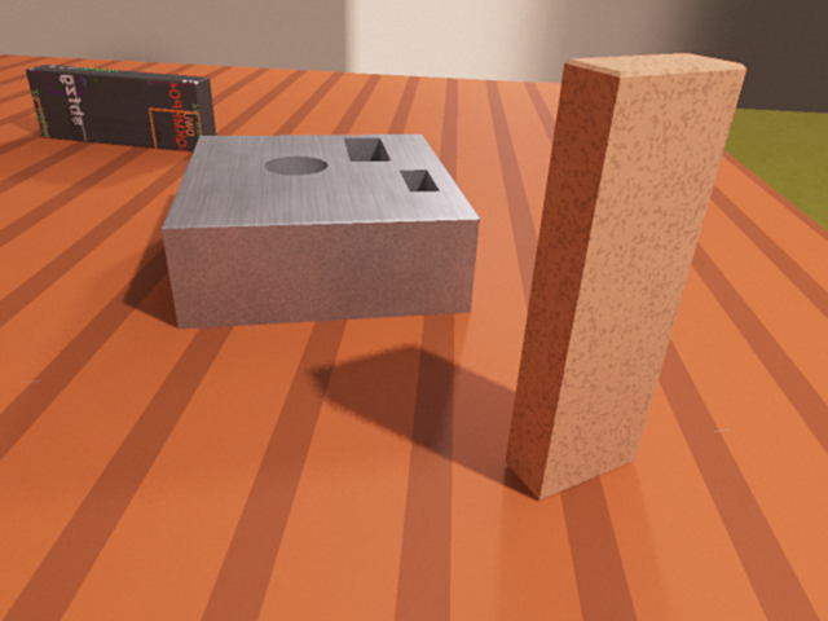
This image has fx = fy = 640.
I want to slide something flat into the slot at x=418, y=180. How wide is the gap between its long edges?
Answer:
About 1.2 centimetres
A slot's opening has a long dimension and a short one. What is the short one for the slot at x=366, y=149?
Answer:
About 1.8 centimetres
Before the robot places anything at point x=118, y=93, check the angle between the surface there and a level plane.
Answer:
About 90 deg
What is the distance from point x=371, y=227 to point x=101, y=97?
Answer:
About 28.1 centimetres
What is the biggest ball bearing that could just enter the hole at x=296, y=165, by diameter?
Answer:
About 2.7 centimetres
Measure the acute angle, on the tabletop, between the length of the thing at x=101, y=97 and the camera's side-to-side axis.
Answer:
About 10 deg
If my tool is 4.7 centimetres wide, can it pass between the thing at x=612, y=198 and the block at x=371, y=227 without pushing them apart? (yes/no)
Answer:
Yes
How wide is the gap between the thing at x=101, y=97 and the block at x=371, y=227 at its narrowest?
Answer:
About 10.6 centimetres
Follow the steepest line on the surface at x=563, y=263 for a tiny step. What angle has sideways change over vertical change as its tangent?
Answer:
About 0 deg
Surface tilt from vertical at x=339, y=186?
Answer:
About 90 deg
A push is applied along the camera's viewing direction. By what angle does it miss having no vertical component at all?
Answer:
About 30 deg
